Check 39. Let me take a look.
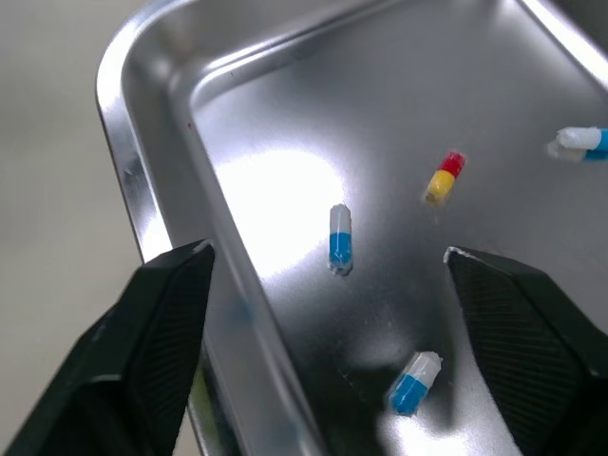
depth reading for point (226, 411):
104 mm
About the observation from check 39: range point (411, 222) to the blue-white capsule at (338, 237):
29 mm
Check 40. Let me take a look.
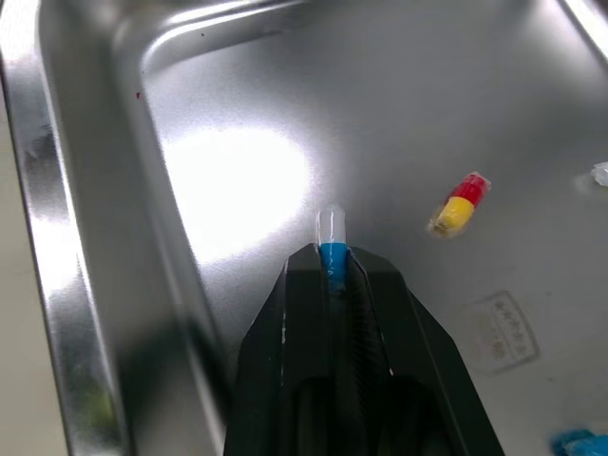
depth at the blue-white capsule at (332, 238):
108 mm
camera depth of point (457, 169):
123 mm
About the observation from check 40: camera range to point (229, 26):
133 mm
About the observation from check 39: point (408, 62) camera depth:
169 mm
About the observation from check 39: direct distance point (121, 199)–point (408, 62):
142 mm
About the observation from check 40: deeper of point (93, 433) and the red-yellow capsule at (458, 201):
the red-yellow capsule at (458, 201)
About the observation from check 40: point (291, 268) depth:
86 mm
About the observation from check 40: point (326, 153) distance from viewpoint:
120 mm
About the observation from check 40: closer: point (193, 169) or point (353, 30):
point (193, 169)
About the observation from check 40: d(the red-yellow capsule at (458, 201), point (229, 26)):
101 mm
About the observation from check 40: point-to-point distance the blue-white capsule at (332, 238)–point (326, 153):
30 mm
